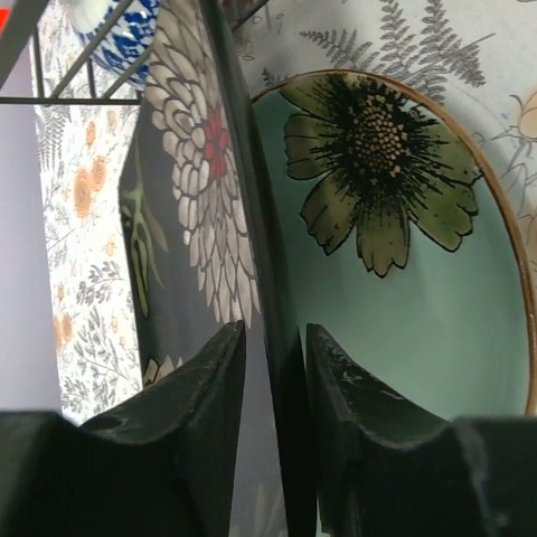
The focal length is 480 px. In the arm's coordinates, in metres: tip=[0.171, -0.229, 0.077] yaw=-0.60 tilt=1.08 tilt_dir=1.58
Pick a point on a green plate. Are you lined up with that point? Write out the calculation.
Green plate: pixel (405, 254)
Spot straight below the gripper: (386, 314)
Error right in the image ≈ 0.010 m
Error up in the image ≈ 0.024 m
Image right, in the arm's axes = (cos(yaw), sin(yaw)) = (cos(-0.60), sin(-0.60)) = (0.825, -0.565)
Image up, in the arm's axes = (-sin(yaw), cos(yaw)) = (0.565, 0.825)
Move = error right × image right + error up × image up = 0.010 × (0.825, -0.565) + 0.024 × (0.565, 0.825) = (0.022, 0.014) m
New position = tip + move = (0.171, -0.229) + (0.022, 0.014) = (0.193, -0.215) m
Length of the move = √(0.022² + 0.014²) = 0.026 m
Lined up (within 0.02 m)? 0.026 ≥ 0.02, so no
